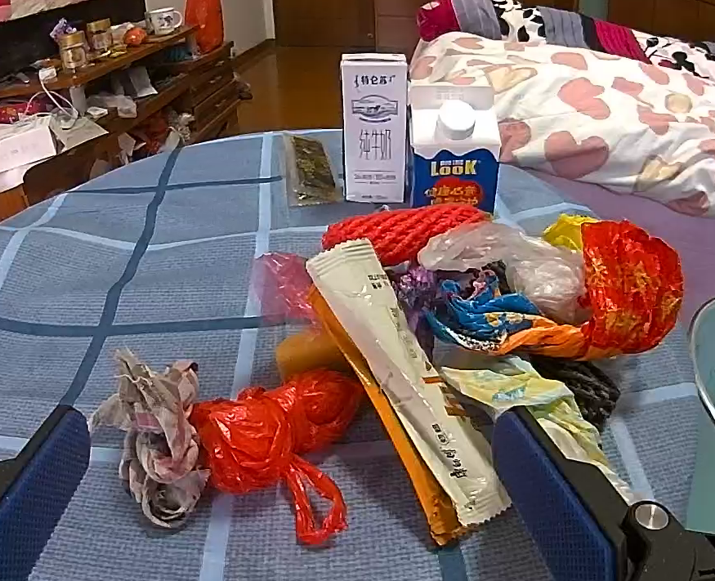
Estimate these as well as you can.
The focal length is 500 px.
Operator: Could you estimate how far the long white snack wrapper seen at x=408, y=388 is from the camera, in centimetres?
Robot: 22.3 cm
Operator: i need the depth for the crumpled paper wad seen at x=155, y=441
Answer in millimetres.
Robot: 204 mm
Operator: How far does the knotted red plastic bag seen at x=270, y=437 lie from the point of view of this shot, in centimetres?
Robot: 21.5 cm
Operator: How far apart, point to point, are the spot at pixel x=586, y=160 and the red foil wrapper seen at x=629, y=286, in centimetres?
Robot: 64.9 cm
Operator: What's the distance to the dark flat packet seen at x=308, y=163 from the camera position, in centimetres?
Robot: 48.1 cm
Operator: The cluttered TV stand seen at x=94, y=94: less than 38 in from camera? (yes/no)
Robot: No
